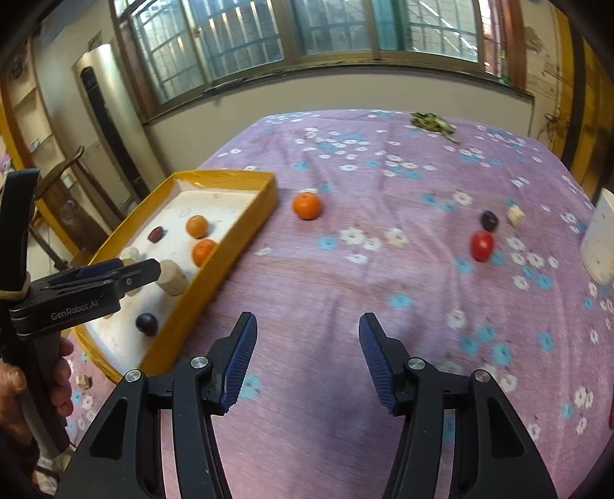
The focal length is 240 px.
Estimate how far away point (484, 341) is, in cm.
14.8
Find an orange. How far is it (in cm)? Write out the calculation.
Position in the image: (306, 205)
Endpoints: (292, 205), (321, 205)
Span in pixels = 321 - 292 = 29 px
Physical span ≈ 3.5 cm
Distance = focal length · physical span / span in pixels = 240 · 3.5 / 29 = 29.0 cm
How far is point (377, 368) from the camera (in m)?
0.085
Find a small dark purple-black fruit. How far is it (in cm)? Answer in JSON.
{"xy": [146, 321], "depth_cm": 20.3}
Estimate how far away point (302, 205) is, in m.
0.276
